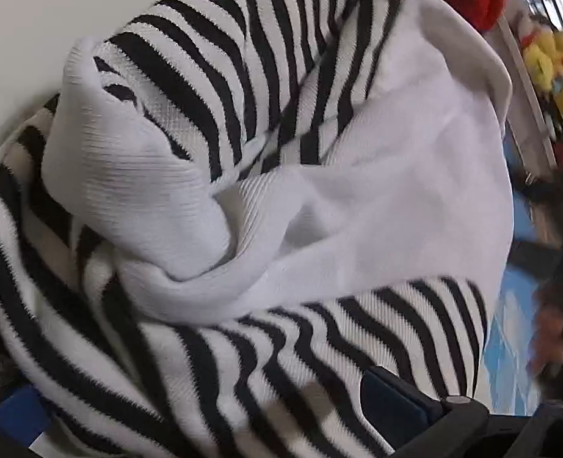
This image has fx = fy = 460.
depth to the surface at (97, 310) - 124 millimeters.
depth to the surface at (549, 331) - 312 millimeters.
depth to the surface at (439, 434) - 82 millimeters.
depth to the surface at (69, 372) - 120 millimeters.
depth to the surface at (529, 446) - 73 millimeters.
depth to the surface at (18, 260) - 124 millimeters.
